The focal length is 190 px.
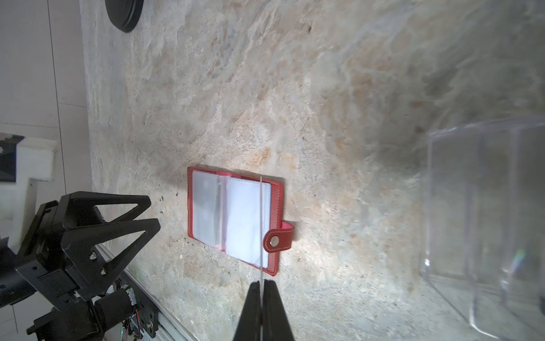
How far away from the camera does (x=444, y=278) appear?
14.2 centimetres

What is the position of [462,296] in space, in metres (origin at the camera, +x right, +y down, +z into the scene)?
(0.145, 0.076, 0.138)

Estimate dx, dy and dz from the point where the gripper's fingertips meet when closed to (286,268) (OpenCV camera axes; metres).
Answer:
(0.028, 0.040, 0.125)

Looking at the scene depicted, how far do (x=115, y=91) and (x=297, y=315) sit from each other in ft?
1.689

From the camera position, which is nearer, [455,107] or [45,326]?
[455,107]

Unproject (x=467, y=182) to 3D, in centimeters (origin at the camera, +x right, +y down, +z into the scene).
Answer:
(14.0, -0.1, 13.0)

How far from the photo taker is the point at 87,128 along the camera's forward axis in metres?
0.543

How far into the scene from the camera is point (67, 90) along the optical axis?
508 mm

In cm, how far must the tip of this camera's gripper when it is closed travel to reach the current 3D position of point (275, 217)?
12.0

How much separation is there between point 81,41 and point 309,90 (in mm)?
656

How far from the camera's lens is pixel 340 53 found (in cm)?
16.5

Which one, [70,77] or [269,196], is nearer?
[269,196]

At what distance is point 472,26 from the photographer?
0.401 ft

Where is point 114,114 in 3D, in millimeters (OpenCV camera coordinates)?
(-328, -146, 422)

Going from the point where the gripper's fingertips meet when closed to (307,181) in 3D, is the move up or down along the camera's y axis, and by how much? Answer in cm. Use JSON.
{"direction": "up", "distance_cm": 5.3}

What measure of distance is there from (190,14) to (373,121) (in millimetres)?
273

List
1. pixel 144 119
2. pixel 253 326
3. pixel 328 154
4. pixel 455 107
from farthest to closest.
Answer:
pixel 144 119, pixel 328 154, pixel 455 107, pixel 253 326

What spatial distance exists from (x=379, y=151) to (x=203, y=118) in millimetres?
219

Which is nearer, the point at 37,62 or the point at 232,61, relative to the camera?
the point at 232,61

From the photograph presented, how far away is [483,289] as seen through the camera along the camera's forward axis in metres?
0.132

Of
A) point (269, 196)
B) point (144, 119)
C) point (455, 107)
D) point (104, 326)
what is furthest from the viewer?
point (104, 326)

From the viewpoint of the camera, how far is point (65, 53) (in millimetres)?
491

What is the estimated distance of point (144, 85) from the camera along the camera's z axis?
0.341 m

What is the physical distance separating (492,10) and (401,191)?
11.4cm

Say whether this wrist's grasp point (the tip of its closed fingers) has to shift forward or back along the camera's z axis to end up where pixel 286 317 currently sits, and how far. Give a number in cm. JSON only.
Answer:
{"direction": "back", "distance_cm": 2.4}

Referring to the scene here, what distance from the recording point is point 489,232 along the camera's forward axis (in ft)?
0.417

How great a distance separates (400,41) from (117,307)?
61.1 cm
